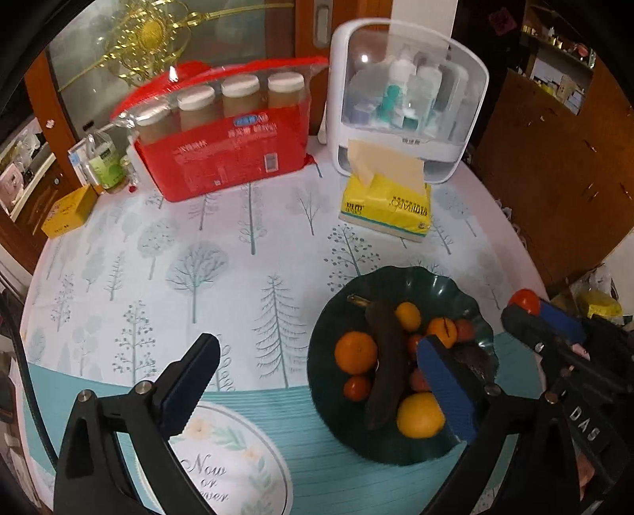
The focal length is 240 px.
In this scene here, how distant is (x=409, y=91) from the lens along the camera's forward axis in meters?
0.291

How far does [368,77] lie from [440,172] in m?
0.230

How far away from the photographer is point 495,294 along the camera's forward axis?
306mm

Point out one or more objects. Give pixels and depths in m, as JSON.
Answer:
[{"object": "yellow-orange fruit", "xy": [421, 415], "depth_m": 0.185}, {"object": "yellow tissue pack", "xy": [386, 206], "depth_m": 0.318}, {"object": "table", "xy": [245, 254], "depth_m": 0.331}, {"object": "white storage box", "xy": [408, 99], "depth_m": 0.307}, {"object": "dark banana", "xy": [386, 357], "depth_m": 0.229}]

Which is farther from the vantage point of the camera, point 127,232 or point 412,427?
point 127,232

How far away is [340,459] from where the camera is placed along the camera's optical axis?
201 mm

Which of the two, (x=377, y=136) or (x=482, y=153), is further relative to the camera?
(x=482, y=153)

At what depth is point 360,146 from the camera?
1.062ft

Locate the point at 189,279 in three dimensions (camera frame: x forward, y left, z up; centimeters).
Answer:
(30.7, 17.5, -1.5)

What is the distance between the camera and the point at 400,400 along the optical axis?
21.3 cm

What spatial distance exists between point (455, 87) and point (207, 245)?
0.466 m

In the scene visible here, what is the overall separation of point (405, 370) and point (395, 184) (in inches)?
9.65

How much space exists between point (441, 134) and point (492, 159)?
175.6 centimetres

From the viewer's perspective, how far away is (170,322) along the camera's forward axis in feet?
0.896

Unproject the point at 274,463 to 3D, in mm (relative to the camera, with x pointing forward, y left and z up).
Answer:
(196, 44, -208)

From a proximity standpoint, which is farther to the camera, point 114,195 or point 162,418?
point 114,195

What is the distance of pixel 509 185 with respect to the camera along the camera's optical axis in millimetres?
1327

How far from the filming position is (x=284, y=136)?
34.1cm
